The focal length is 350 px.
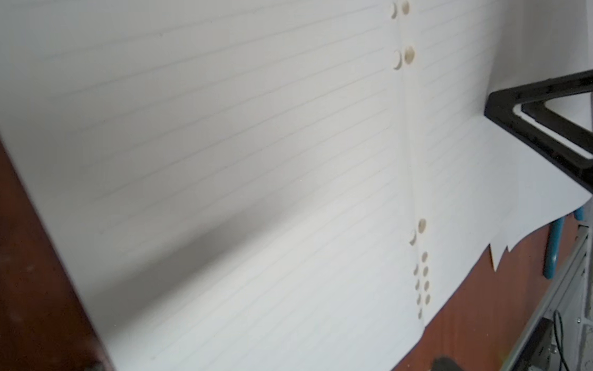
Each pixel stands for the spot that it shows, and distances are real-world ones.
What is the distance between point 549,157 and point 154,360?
0.229m

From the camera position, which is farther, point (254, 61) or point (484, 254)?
point (484, 254)

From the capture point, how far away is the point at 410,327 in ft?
0.701

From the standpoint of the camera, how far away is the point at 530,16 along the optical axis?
0.260 meters

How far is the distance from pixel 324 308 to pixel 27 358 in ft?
0.347

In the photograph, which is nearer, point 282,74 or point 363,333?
point 282,74

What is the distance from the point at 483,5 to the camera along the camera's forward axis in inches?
8.21

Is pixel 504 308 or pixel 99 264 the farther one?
pixel 504 308

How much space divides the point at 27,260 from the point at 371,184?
5.08 inches

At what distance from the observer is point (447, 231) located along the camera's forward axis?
0.226 m

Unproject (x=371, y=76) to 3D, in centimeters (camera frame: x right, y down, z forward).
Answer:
(3.1, -4.3, 15.0)

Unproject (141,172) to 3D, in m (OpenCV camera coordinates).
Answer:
(-0.042, -0.003, 0.092)

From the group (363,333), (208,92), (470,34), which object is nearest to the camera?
(208,92)

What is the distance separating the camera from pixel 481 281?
0.928ft

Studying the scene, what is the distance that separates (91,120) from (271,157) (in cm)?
5.7

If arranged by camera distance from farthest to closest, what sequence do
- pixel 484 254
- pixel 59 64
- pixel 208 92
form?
pixel 484 254 → pixel 208 92 → pixel 59 64

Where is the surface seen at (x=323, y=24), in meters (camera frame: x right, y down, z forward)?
(0.009, -0.055, 0.126)

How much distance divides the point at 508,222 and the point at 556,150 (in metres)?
0.100

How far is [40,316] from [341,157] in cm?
10.9

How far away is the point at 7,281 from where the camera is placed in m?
0.077

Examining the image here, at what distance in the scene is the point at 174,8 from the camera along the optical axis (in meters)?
0.090

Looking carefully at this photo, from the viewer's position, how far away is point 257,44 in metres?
0.109

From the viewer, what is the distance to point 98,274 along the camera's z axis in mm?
90
